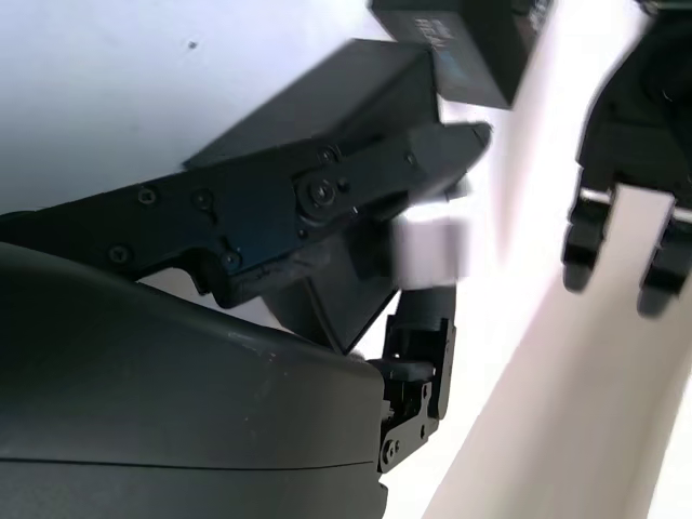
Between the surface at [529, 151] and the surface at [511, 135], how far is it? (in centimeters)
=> about 5.0 cm
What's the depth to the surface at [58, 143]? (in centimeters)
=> about 9.3 cm
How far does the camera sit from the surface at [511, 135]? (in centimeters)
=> about 30.8 cm
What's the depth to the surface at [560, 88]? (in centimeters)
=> about 35.5 cm
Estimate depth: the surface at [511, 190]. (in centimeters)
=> about 34.7 cm
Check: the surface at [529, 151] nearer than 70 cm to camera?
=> yes
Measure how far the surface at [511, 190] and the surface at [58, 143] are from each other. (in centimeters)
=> about 32.1 cm
